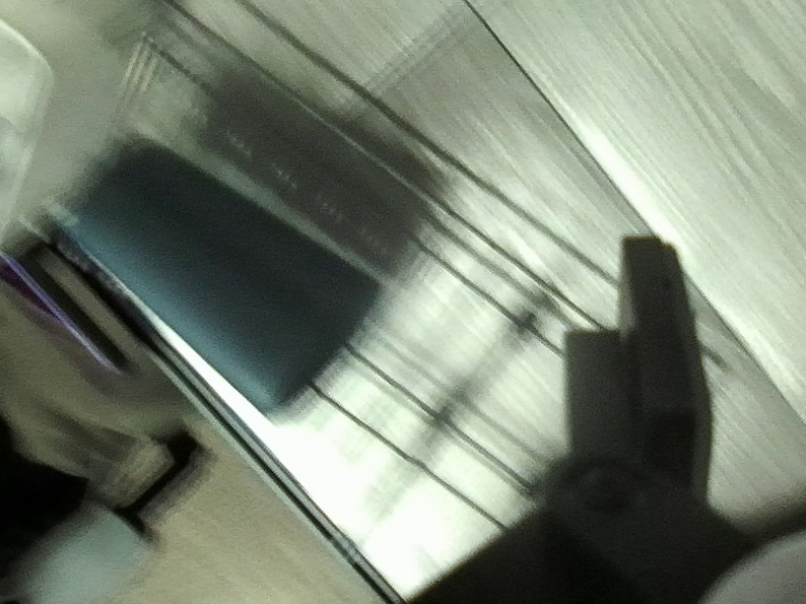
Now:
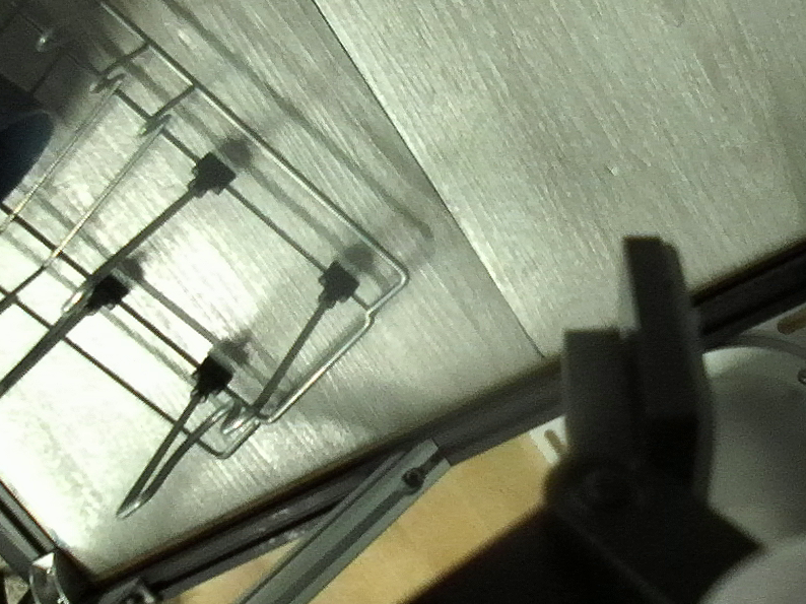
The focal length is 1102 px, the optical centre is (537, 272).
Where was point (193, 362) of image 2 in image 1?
[520, 477]
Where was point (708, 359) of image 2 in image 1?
out of view
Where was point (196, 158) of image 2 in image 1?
[510, 311]
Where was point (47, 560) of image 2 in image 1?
out of view
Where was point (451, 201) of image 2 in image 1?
[748, 339]
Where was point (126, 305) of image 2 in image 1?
[461, 430]
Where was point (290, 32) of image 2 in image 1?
[586, 200]
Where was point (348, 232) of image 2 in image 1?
hidden
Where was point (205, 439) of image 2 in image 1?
hidden
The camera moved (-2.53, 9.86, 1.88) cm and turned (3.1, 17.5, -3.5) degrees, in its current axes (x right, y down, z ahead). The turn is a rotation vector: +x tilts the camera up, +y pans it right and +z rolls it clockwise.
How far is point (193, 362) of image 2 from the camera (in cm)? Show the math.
In image 1: (520, 477)
Lens distortion: small
Without the rotation = (520, 477) rotated by (-3.1, -17.5, 3.5) degrees = (153, 541)
Shift in y = 541 - 362 = 179 px
Pixels from centre = 541 - 272 = 269 px
Depth = (focal length * move down - pixels from centre * move ahead) / shift = (1102 * 9.86 - 269 * 1.88) / 179 = (10865.72 - 505.72) / 179 = 10360 / 179 = 57.9 cm
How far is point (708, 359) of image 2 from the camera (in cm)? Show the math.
In image 1: out of view, so can't triangulate
Depth by eye ~ 52.9 cm
